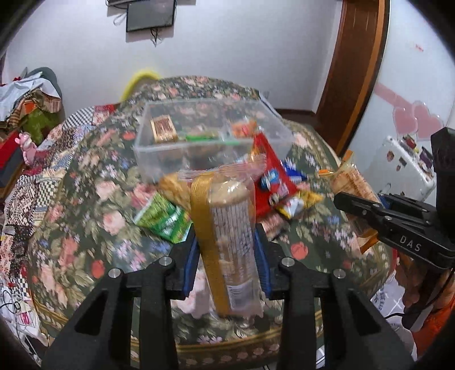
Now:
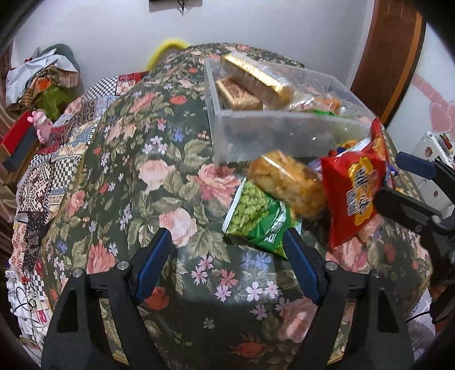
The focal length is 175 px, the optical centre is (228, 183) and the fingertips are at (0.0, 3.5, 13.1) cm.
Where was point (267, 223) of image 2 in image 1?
[164, 221]
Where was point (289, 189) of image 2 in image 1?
[183, 197]
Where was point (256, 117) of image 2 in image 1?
[165, 149]
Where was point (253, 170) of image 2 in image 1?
[161, 186]
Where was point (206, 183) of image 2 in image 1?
[136, 196]
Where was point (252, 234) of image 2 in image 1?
[154, 227]
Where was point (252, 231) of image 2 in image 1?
[155, 225]
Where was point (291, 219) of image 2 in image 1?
[184, 219]
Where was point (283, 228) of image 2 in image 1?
[177, 225]
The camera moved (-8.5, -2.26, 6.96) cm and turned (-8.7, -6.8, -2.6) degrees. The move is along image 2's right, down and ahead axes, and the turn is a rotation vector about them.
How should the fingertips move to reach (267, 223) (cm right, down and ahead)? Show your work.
Match in image 1: (164, 221)
Lens distortion: too large to triangulate
Depth by eye ≈ 13.9 cm
Right of the camera ≈ 3.3 cm
Down from the camera ≈ 3.3 cm
From the fingertips = (right, down, depth) - fingertips = (3.3, 3.3, 13.9) - (0.0, 3.5, 13.1) = (3.3, -0.2, 0.8) cm
Between the fingers? maybe
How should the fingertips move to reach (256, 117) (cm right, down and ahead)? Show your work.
Match in image 1: (165, 149)
Lens distortion: too large to triangulate
Depth by eye ≈ 14.2 cm
Right of the camera ≈ 2.5 cm
Down from the camera ≈ -5.7 cm
From the fingertips = (right, down, depth) - fingertips = (2.5, -5.7, 14.2) - (0.0, 3.5, 13.1) = (2.5, -9.2, 1.1) cm
Between the fingers? no
